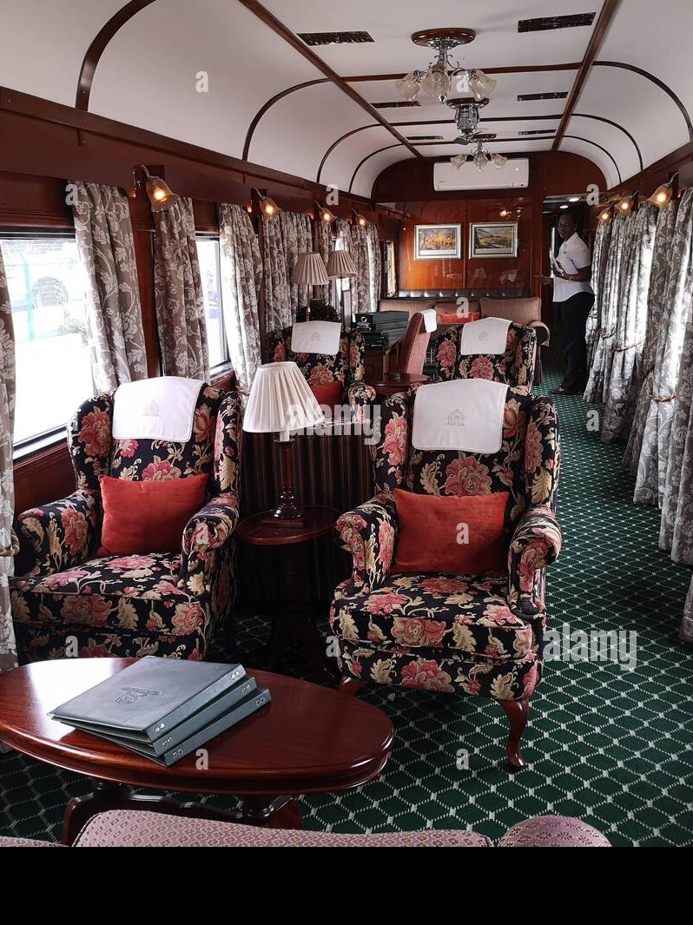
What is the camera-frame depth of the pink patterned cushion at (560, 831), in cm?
112.4
